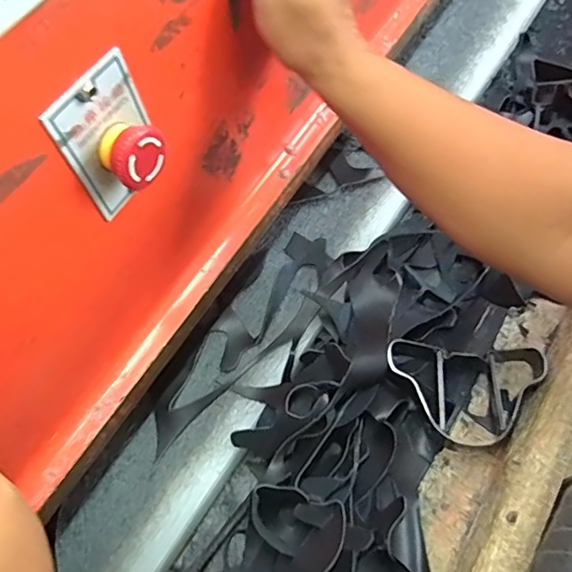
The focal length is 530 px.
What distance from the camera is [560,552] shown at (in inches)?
10.57

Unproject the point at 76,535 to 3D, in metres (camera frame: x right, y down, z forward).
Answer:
(-0.170, 0.203, 0.434)

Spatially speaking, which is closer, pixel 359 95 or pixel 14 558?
pixel 14 558

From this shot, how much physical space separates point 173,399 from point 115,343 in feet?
0.27

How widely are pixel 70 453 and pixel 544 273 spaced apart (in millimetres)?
362

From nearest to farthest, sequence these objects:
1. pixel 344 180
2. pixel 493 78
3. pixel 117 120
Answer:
pixel 117 120 → pixel 344 180 → pixel 493 78

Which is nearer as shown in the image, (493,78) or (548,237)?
(548,237)

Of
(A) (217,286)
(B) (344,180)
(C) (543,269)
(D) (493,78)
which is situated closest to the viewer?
(C) (543,269)

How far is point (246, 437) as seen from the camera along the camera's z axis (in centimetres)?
45.6

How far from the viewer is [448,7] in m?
0.71

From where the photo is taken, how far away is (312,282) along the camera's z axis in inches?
20.72

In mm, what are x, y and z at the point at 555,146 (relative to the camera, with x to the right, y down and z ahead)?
(178, -92, 352)

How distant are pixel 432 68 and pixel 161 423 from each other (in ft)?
1.70

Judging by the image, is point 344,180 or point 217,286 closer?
point 217,286

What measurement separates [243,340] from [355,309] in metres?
0.11

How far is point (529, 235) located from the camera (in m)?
0.35

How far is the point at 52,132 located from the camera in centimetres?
27.8

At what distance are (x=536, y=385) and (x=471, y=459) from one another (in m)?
0.09

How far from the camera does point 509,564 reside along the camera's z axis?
1.256ft

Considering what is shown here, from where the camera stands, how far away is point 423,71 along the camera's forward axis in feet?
2.16

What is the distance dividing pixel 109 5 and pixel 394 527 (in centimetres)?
40.2

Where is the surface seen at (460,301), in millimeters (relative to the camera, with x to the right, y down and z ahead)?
(172, 15, 529)

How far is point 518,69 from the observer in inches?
26.71
